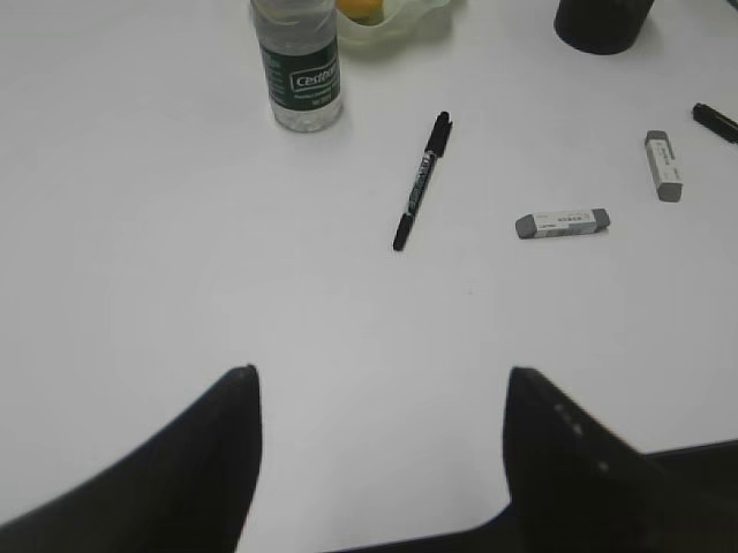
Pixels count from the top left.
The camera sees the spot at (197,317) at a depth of 37.5 centimetres.
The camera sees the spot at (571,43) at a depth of 53.3 centimetres.
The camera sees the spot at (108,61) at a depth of 51.4 centimetres.
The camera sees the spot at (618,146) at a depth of 46.5 centimetres.
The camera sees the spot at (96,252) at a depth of 40.2 centimetres.
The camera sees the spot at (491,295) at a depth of 38.8 centimetres.
